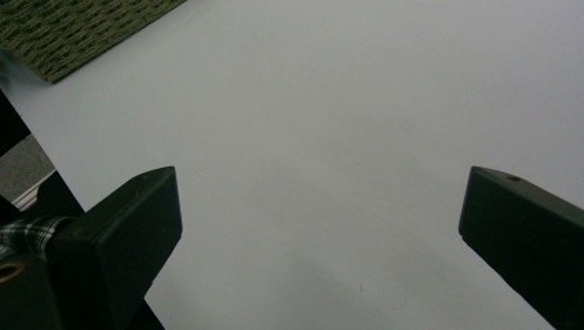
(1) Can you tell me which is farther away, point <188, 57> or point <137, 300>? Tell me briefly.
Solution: point <188, 57>
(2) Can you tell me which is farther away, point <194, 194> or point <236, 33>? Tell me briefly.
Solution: point <236, 33>
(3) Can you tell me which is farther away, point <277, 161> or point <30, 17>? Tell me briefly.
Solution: point <30, 17>
